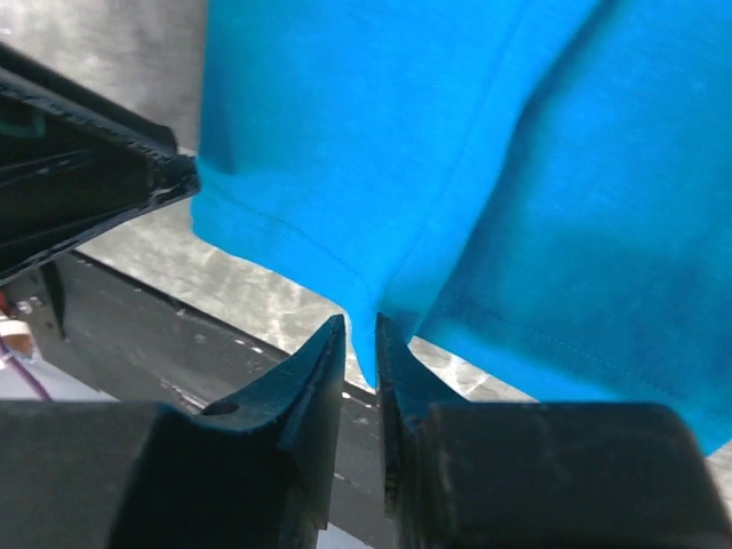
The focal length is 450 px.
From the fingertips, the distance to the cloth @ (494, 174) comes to 2.5 in.
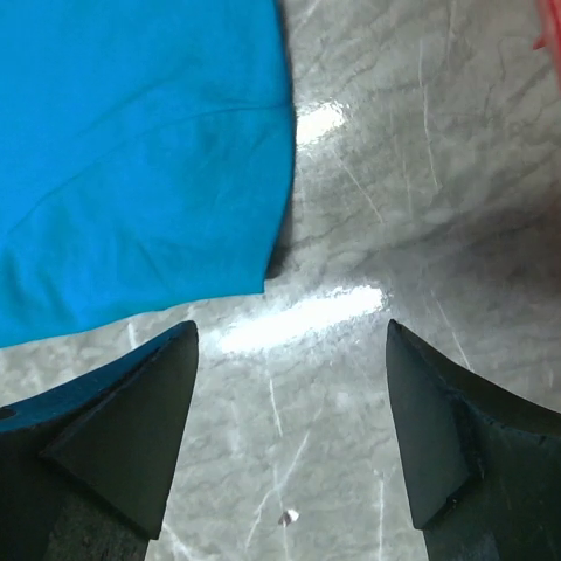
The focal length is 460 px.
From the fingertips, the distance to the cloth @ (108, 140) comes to 4.8 in.
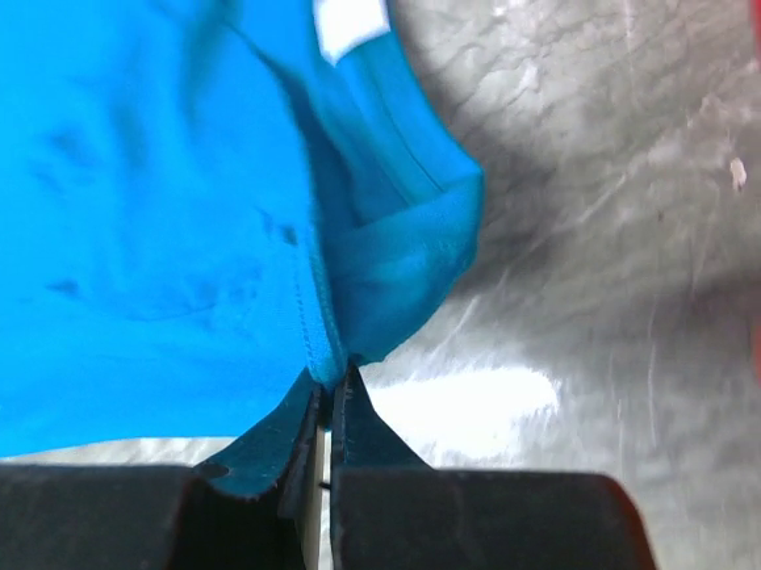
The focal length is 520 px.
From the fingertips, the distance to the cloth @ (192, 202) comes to 4.7 in.
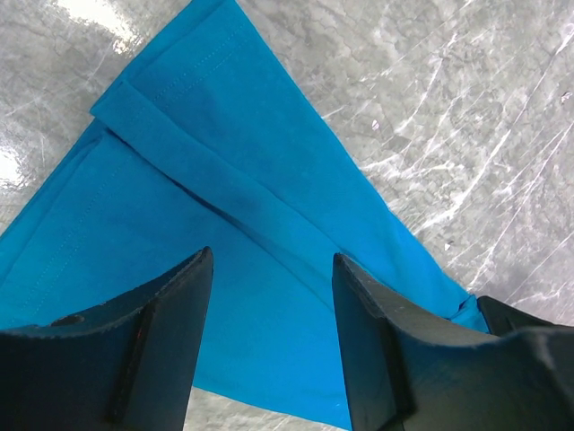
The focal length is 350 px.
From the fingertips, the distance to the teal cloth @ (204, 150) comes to 3.4 in.
